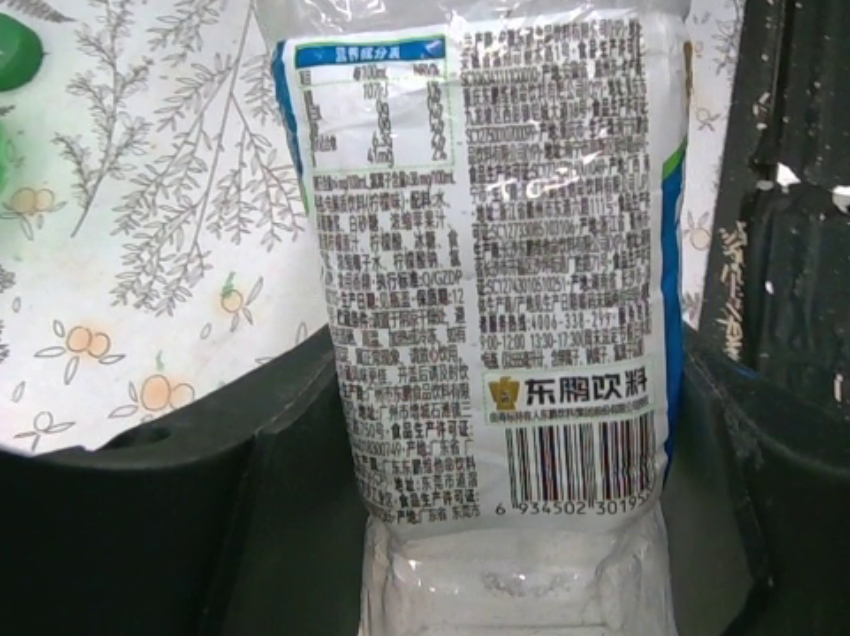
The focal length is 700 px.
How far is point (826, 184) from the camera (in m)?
0.287
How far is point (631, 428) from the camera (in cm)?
9.3
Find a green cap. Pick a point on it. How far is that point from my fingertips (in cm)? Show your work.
Where the fingertips would meet: at (520, 313), depth ≈ 14.9 cm
Green cap: at (7, 50), depth ≈ 27.1 cm
Ahead = object depth − fingertip depth = 27.1 − 14.9 = 12.2 cm
Right of the fingertips ≈ -20.4 cm
Down from the fingertips ≈ -8.9 cm
Total distance = √(ahead² + right² + down²) = √(12.2² + (-20.4)² + (-8.9)²) = 25.4 cm
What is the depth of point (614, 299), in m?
0.090
